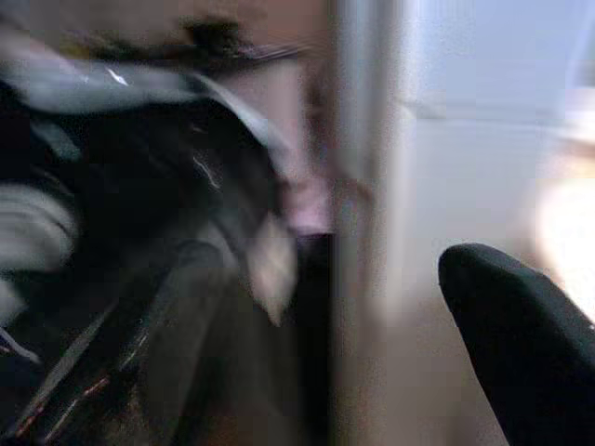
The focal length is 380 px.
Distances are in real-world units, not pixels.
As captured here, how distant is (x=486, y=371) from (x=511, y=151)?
0.971 feet

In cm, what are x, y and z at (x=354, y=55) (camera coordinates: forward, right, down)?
(32.4, 4.6, -14.3)

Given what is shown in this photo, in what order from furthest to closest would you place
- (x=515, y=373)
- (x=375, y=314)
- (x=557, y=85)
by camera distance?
(x=375, y=314)
(x=557, y=85)
(x=515, y=373)

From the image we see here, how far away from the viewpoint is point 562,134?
29.9 centimetres

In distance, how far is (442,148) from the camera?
34.5cm

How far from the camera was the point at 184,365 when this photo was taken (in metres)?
0.085

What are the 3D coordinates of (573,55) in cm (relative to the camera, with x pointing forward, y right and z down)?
(26.9, 19.4, -11.9)

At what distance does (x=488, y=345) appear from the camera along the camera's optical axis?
78mm

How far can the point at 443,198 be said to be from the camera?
371 mm

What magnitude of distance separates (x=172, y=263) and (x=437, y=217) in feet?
1.143

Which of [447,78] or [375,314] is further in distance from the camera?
[375,314]

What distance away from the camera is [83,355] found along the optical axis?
6.2 centimetres

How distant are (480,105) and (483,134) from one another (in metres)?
0.026

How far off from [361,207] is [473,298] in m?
0.325

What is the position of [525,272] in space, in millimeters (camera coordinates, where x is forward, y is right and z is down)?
(76, 45, 10)

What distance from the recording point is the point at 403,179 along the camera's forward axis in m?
0.372

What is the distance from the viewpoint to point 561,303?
0.067 m

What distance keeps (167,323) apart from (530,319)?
6.4 centimetres

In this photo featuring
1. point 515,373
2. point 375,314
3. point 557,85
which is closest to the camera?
point 515,373

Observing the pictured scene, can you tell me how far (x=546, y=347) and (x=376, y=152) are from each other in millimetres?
314

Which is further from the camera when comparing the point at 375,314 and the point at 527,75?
the point at 375,314

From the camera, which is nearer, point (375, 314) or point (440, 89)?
point (440, 89)

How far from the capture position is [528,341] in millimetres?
66
